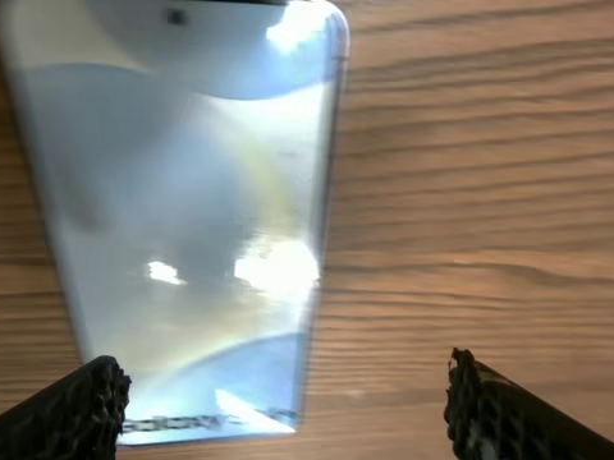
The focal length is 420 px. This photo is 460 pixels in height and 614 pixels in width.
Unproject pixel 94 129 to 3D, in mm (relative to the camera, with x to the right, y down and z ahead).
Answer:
(-56, -26, 106)

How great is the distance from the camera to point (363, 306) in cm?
15.2

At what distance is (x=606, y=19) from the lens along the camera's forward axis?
0.114 metres

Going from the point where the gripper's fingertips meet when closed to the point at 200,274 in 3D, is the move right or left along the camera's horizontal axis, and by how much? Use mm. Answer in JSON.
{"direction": "left", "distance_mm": 30}

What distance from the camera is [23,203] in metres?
0.113

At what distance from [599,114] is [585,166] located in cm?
1.7

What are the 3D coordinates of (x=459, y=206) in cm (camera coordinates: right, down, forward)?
(5.0, -0.8, 13.7)

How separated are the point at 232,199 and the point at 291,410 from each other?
0.103 meters

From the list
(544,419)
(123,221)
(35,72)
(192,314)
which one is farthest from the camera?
(192,314)

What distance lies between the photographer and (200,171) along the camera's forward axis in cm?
11.7

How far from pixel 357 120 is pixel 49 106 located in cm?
8.0

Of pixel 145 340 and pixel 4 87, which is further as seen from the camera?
pixel 145 340

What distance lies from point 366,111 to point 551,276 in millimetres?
102

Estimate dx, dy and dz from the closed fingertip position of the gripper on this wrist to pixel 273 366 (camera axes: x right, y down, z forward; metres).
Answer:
(-0.009, 0.019, 0.066)

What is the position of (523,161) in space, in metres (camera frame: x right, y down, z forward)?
(0.068, -0.021, 0.132)

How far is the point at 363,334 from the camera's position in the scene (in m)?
0.160

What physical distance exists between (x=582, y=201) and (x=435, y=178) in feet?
0.184

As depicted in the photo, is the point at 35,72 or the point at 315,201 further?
the point at 315,201

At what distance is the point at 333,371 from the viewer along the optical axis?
0.551 ft

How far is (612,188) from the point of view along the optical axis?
0.470 ft

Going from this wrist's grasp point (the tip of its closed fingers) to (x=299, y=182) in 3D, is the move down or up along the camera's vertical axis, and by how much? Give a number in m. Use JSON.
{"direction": "up", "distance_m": 0.048}

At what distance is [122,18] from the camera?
0.311 ft

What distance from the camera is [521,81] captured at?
0.119 m

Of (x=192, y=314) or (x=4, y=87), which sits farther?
(x=192, y=314)

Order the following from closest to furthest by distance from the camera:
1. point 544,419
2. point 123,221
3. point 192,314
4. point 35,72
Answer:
point 544,419
point 35,72
point 123,221
point 192,314

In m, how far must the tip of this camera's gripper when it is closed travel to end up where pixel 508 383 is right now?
0.046

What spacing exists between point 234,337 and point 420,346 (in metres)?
0.074
